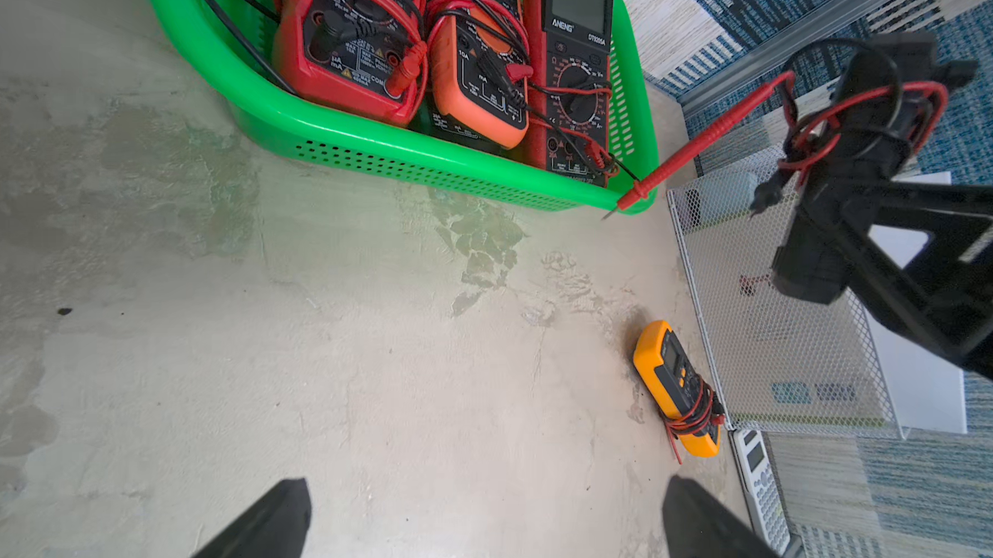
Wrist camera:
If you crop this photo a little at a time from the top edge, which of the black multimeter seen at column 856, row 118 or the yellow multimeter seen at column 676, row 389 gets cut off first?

the black multimeter

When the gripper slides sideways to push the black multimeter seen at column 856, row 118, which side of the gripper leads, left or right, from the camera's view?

right

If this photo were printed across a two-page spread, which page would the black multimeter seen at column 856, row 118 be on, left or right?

right

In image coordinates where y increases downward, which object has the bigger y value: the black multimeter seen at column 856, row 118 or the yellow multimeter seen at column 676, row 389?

the yellow multimeter

